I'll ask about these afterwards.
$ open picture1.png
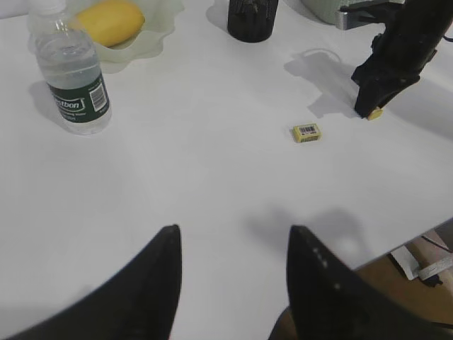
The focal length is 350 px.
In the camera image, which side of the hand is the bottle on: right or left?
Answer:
left
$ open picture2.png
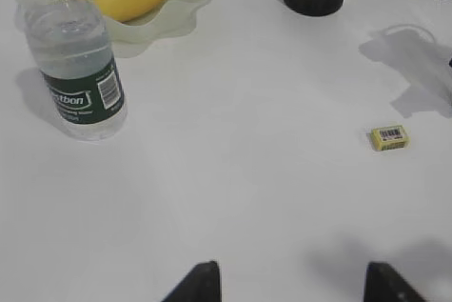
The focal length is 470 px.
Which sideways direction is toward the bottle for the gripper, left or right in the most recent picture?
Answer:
left
